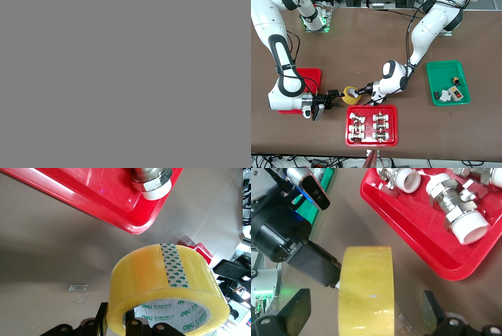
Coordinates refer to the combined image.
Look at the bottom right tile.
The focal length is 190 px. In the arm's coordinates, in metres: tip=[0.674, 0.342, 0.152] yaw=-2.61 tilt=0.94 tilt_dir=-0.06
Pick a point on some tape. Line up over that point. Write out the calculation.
Tape: pixel (366, 293)
Spot straight below the gripper: (370, 294)
Error right in the picture ≈ -0.004 m
Error up in the picture ≈ 0.000 m
Picture right, in the arm's axes = (cos(yaw), sin(yaw)) = (cos(-2.61), sin(-2.61)) = (-0.862, -0.507)
Picture up, in the arm's axes = (-sin(yaw), cos(yaw)) = (0.507, -0.862)
Move = error right · picture right + error up · picture up = -0.004 · (-0.862, -0.507) + 0.000 · (0.507, -0.862) = (0.003, 0.002) m
Goal = tip + move = (0.674, 0.342) + (0.003, 0.002) = (0.677, 0.344) m
Length of the move = √(0.003² + 0.002²) = 0.004 m
Already lined up (within 0.02 m)? 0.004 < 0.02, so yes
